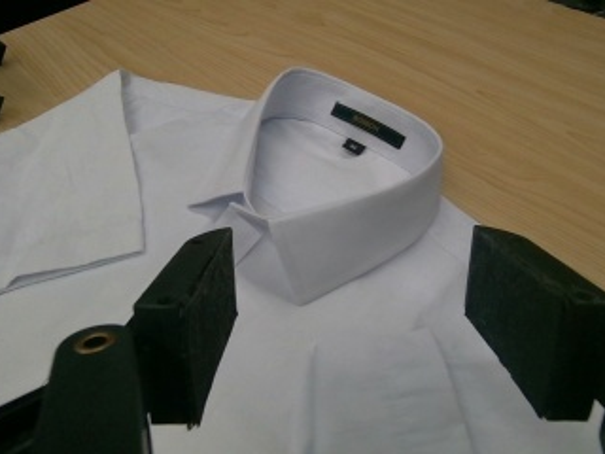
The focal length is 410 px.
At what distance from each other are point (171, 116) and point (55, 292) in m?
0.16

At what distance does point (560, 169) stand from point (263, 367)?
0.23 metres

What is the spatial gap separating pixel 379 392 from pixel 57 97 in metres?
0.36

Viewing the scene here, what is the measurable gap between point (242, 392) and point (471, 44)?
1.170ft

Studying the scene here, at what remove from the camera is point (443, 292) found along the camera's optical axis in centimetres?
21.4

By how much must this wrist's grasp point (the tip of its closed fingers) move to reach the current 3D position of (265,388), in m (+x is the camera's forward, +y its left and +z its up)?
(0.082, 0.029, -0.070)

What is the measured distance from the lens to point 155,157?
294mm

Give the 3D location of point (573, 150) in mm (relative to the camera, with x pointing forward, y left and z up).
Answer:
(281, -191, 54)

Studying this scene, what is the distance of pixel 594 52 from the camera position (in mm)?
355

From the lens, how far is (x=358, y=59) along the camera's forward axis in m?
0.37

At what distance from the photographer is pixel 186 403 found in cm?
7.3

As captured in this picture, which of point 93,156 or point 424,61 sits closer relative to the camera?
point 93,156

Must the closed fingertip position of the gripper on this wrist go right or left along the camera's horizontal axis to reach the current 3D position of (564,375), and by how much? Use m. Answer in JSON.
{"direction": "right", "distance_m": 0.034}

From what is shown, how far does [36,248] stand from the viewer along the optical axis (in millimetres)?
251

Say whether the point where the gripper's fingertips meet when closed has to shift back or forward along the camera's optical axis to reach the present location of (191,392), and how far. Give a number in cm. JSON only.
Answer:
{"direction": "back", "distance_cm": 4.0}

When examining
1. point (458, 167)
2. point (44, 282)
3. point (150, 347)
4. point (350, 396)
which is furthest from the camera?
point (458, 167)

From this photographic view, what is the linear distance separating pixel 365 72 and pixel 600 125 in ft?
0.61

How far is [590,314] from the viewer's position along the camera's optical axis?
0.07 meters

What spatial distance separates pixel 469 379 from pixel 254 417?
10.1 centimetres

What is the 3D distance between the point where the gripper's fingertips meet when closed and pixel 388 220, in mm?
111

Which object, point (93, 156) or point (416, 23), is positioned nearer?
point (93, 156)

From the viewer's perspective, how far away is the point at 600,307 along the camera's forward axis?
0.217ft

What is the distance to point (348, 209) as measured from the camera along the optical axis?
0.21 metres

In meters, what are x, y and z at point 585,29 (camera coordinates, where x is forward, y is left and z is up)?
(0.379, -0.268, 0.187)

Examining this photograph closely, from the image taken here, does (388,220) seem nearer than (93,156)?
Yes

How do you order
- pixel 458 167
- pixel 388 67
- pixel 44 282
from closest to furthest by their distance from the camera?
pixel 44 282 → pixel 458 167 → pixel 388 67

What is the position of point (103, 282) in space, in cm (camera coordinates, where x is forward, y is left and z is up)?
(23.6, 11.3, -3.2)
